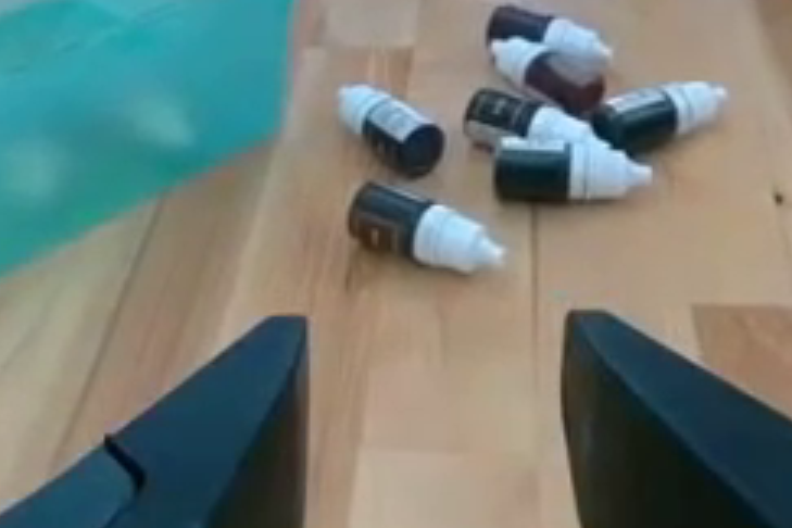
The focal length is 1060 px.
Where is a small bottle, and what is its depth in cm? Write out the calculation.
Location: (399, 223)
Edges: (349, 209), (503, 252)
Size in pixels = √((503 − 349)² + (252 − 209)²) = 160 px
Real size ≈ 4.7 cm
Depth = focal length × real size ÷ size in pixels = 1060 × 4.7 ÷ 160 = 31.1 cm
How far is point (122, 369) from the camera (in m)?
0.290
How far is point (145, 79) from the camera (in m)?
0.327
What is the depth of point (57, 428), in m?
0.274
